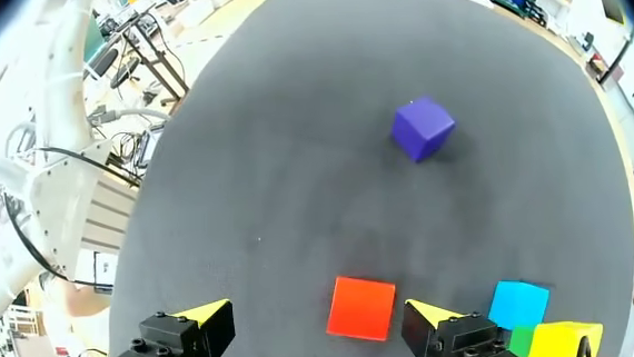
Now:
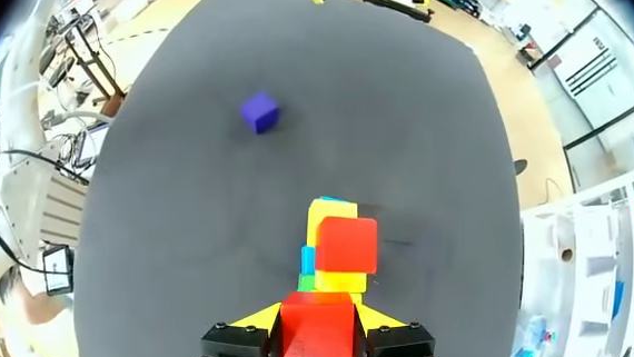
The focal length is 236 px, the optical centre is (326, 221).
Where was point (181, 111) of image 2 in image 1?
[279, 110]
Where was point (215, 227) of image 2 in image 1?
hidden
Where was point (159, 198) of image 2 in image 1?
[242, 254]
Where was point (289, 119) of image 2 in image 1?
[457, 144]
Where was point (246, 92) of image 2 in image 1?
[384, 93]
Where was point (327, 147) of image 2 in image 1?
[508, 195]
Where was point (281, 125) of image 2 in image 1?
[448, 152]
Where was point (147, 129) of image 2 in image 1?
[220, 134]
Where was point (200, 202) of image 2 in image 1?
[321, 274]
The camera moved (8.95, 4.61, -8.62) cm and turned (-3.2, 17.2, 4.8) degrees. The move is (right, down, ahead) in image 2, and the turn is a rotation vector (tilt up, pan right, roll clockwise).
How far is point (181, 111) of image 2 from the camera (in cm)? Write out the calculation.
In image 1: (279, 110)
Lens distortion: too large to triangulate
Depth by eye ≈ 23.7 cm
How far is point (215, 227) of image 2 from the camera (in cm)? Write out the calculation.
In image 1: hidden, so can't triangulate
Depth by eye ≈ 22.2 cm
